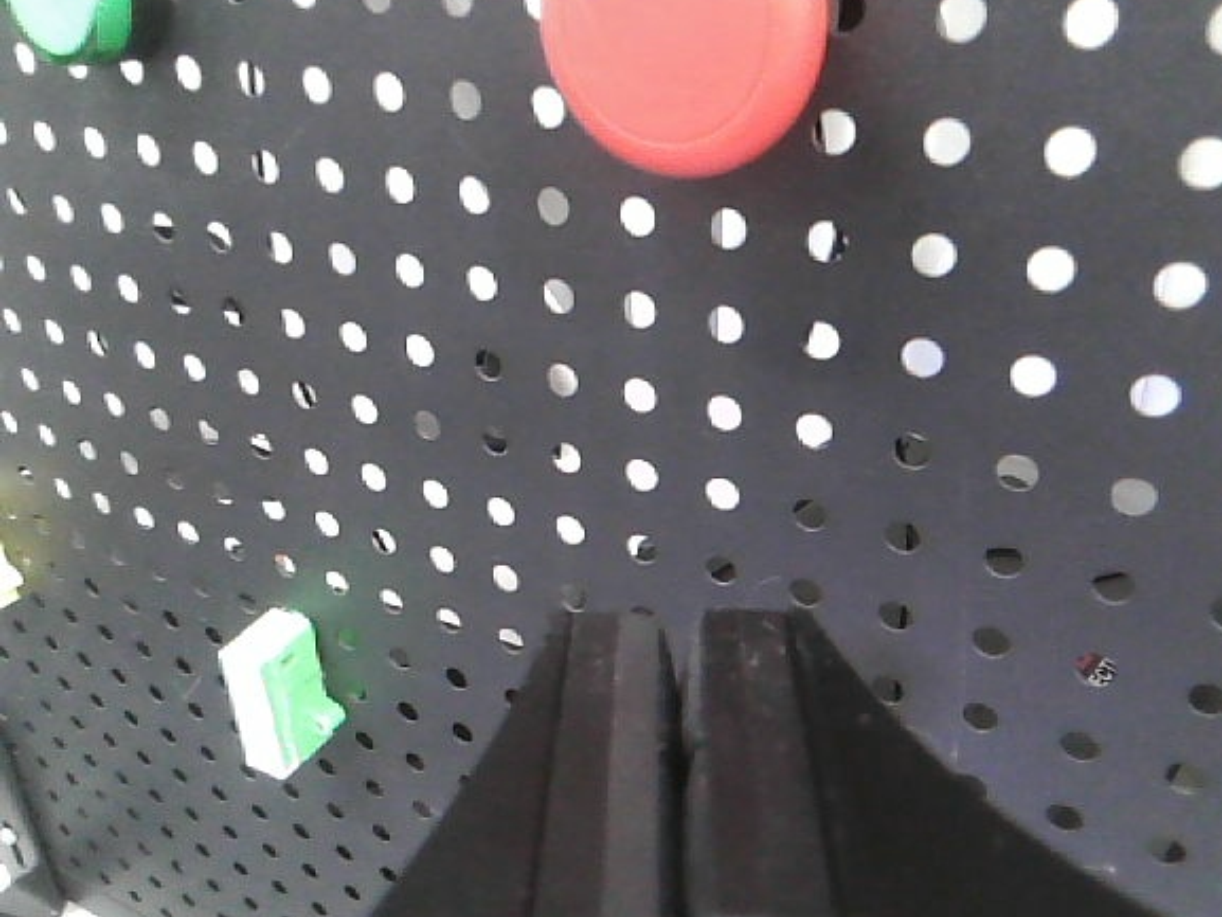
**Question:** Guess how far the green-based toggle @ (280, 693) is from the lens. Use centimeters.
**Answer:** 25.1 cm.

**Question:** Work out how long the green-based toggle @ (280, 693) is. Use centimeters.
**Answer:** 3.8 cm.

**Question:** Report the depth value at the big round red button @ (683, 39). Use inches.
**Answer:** 5.6 in.

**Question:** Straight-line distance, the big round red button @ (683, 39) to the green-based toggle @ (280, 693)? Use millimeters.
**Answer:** 186 mm.

